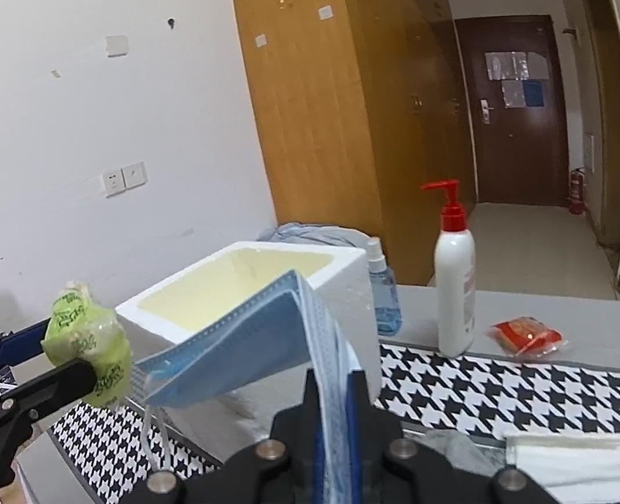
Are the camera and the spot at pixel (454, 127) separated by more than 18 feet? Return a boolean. False
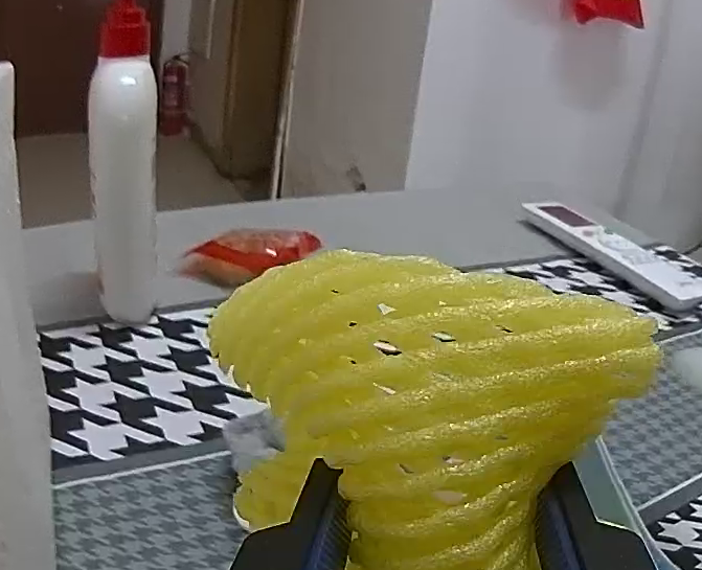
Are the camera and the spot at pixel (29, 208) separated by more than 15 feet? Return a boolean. False
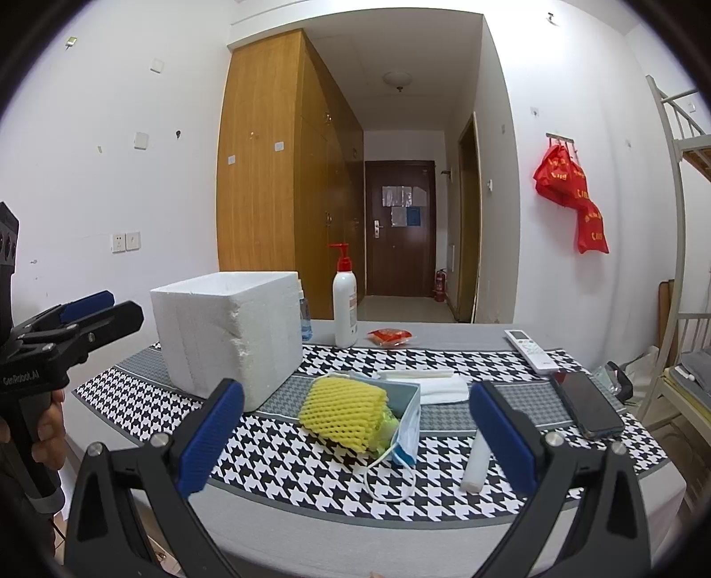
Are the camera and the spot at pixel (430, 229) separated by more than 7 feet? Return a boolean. True
